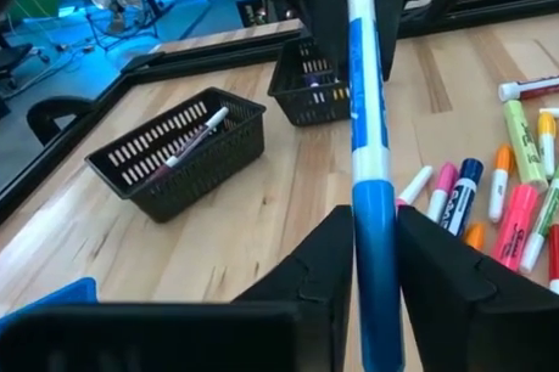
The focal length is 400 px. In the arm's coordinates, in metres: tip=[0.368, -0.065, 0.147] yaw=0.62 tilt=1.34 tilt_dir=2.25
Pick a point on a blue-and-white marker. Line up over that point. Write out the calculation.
Blue-and-white marker: at (374, 209)
Where the gripper would land: (376, 225)
Gap right in the picture ~ 0.001 m
Gap up in the picture ~ -0.006 m, after correcting for the viewing angle (in raw pixels, the point is above the landing spot)
Picture right, in the arm's axes = (cos(yaw), sin(yaw)) = (cos(0.62), sin(0.62)) = (0.814, 0.581)
Picture up, in the arm's axes = (-sin(yaw), cos(yaw)) = (-0.581, 0.814)
Move = gap right * picture right + gap up * picture up = 0.001 * (0.814, 0.581) + (-0.006) * (-0.581, 0.814) = (0.004, -0.004) m
Target = tip + move = (0.368, -0.065) + (0.004, -0.004) = (0.372, -0.069) m
Distance to move = sqrt(0.004**2 + (-0.004)**2) = 0.006 m
Lined up already (within 0.02 m)? 0.006 < 0.02, so yes
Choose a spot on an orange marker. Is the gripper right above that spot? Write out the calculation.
Orange marker: at (503, 163)
Where the gripper would land: (376, 225)
Gap right in the picture ~ 0.097 m
Gap up in the picture ~ 0.190 m
Picture right, in the arm's axes = (cos(yaw), sin(yaw)) = (cos(0.62), sin(0.62)) = (0.814, 0.581)
Picture up, in the arm's axes = (-sin(yaw), cos(yaw)) = (-0.581, 0.814)
Move = gap right * picture right + gap up * picture up = 0.097 * (0.814, 0.581) + 0.190 * (-0.581, 0.814) = (-0.031, 0.211) m
Target = tip + move = (0.368, -0.065) + (-0.031, 0.211) = (0.337, 0.146) m
Distance to move = sqrt((-0.031)**2 + 0.211**2) = 0.213 m
Lined up (within 0.02 m)? 0.213 >= 0.02, so no
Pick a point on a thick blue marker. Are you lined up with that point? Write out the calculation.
Thick blue marker: at (454, 219)
Where the gripper would land: (376, 225)
Gap right in the picture ~ 0.043 m
Gap up in the picture ~ 0.132 m
Picture right, in the arm's axes = (cos(yaw), sin(yaw)) = (cos(0.62), sin(0.62)) = (0.814, 0.581)
Picture up, in the arm's axes = (-sin(yaw), cos(yaw)) = (-0.581, 0.814)
Move = gap right * picture right + gap up * picture up = 0.043 * (0.814, 0.581) + 0.132 * (-0.581, 0.814) = (-0.042, 0.132) m
Target = tip + move = (0.368, -0.065) + (-0.042, 0.132) = (0.326, 0.067) m
Distance to move = sqrt((-0.042)**2 + 0.132**2) = 0.139 m
Lined up (within 0.02 m)? 0.139 >= 0.02, so no
